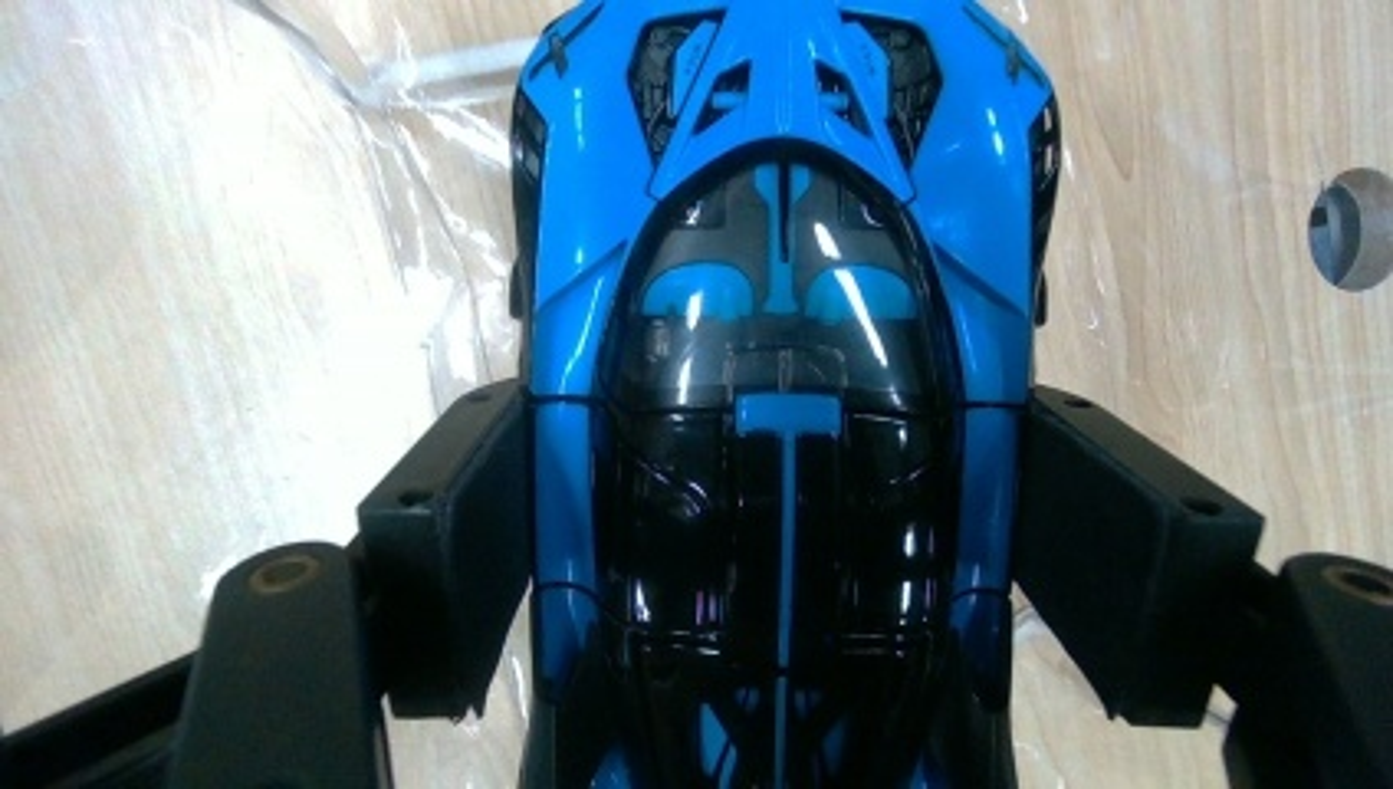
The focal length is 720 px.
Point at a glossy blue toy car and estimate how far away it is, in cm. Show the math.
Pixel: (786, 156)
Endpoints: (530, 392), (1026, 392)
Size in pixels = 1026 - 530 = 496 px
Real size ≈ 5.5 cm
Distance = focal length × real size / size in pixels = 720 × 5.5 / 496 = 8.0 cm
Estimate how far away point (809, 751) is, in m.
0.075
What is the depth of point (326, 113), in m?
0.217
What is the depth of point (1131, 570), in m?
0.066
